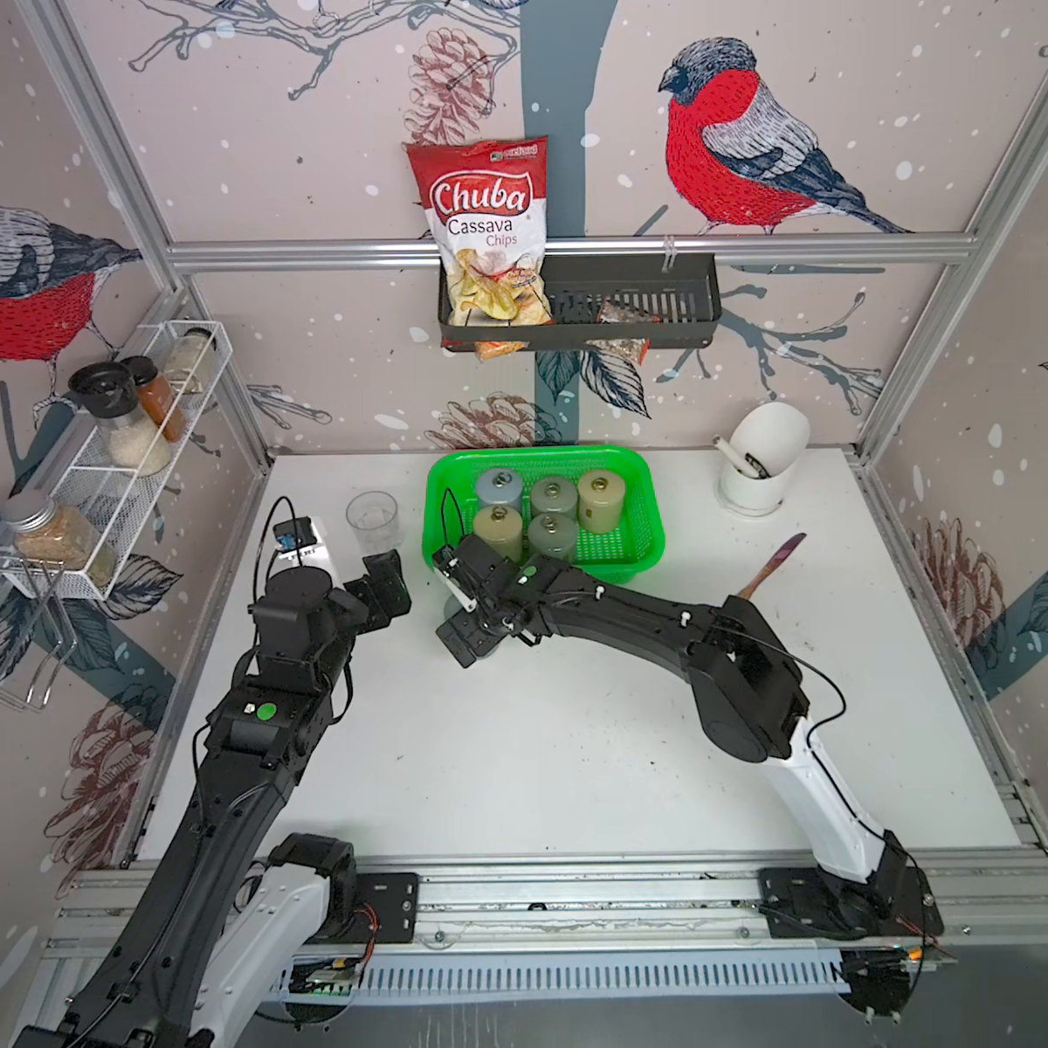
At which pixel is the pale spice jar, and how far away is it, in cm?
(186, 353), 87.5 cm
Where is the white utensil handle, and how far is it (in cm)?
(741, 464), 106.1 cm
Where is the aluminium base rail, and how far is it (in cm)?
(586, 905), 75.7 cm
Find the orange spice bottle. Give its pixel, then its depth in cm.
(155, 395), 76.3 cm
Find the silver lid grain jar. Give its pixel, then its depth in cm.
(60, 537), 61.1 cm
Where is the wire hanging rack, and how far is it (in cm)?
(37, 562), 60.8 cm
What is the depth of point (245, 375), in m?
1.14
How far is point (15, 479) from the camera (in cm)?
70.8
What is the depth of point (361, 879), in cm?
76.0
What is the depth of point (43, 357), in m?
0.74
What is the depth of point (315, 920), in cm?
61.7
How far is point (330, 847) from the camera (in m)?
0.67
